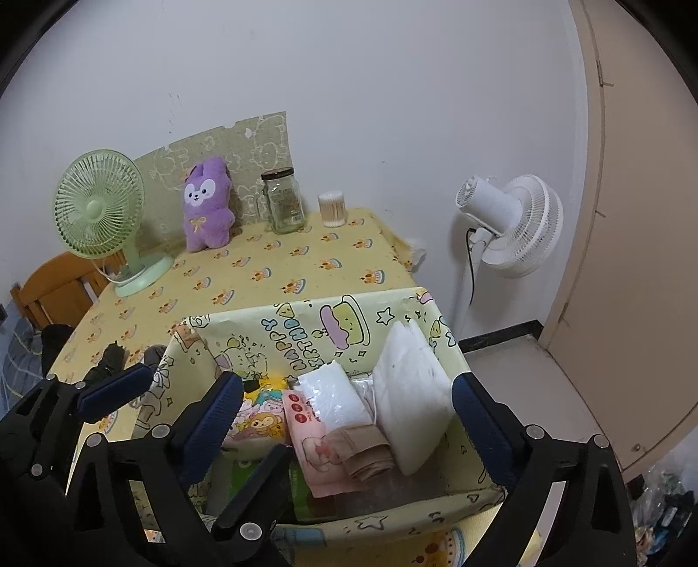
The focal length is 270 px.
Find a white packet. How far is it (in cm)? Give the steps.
Position in the image: (336, 393)
Endpoints: (314, 413), (355, 387)
Span in pixels = sqrt((355 - 314)^2 + (413 - 387)^2) = 49 px
Actual span ≈ 3.4 cm
Distance = focal length * actual span / span in pixels = 270 * 3.4 / 49 = 18.7 cm
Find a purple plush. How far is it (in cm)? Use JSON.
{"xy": [207, 210], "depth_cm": 52.1}
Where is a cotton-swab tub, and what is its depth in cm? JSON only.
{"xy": [333, 210], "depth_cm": 55.3}
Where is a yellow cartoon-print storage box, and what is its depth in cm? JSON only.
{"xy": [306, 323], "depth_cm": 19.5}
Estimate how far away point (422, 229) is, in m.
0.747
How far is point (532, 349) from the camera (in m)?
1.096
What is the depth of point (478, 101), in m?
0.526
